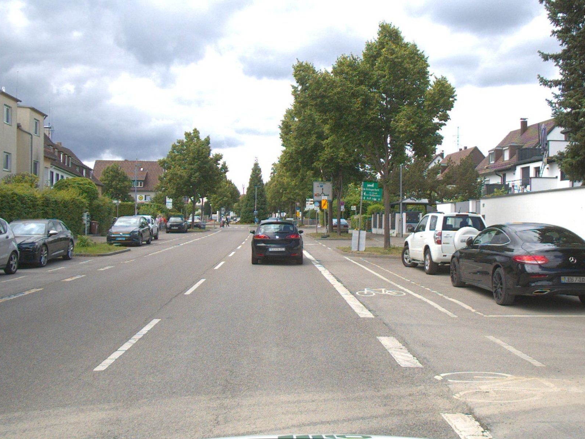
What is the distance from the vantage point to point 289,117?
48651 millimetres

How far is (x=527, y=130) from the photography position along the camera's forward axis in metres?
64.5

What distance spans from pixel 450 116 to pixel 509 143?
47.2 m

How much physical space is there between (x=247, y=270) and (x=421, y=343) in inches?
412

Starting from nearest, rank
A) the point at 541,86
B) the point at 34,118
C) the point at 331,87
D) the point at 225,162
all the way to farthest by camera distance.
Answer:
the point at 541,86 < the point at 331,87 < the point at 34,118 < the point at 225,162

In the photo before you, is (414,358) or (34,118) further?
(34,118)

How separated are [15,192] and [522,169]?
3826 cm

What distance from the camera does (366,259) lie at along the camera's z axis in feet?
73.1

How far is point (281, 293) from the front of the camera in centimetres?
1211

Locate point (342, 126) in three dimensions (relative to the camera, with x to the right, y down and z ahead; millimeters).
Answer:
(2112, -3742, 25000)

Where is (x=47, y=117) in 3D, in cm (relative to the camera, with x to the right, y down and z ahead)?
(-1781, -708, 4292)

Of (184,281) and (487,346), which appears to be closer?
(487,346)

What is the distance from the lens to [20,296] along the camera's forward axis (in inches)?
461

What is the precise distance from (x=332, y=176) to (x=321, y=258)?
2192 cm

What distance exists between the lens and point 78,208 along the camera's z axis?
123ft

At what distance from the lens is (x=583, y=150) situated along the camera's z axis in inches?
786

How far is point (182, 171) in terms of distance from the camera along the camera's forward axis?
6779cm

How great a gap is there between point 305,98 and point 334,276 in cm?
1058

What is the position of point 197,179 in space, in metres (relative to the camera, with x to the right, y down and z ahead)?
(-10.81, -4.38, 66.91)

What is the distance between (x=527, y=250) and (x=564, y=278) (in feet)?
2.24

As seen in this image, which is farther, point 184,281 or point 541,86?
point 541,86

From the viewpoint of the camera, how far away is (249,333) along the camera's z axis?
795 cm

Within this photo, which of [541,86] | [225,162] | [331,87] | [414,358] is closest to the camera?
[414,358]
